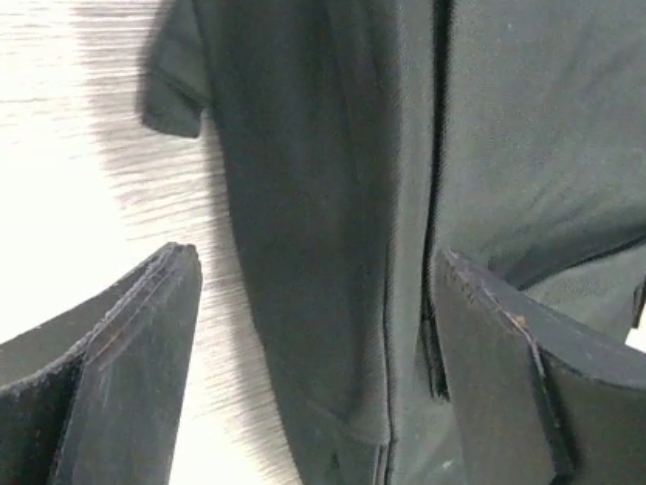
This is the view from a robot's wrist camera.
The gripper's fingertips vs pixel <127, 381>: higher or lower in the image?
higher
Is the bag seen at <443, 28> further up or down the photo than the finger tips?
up
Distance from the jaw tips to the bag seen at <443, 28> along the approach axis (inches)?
2.9
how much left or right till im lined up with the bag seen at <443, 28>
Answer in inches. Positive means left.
-1.5
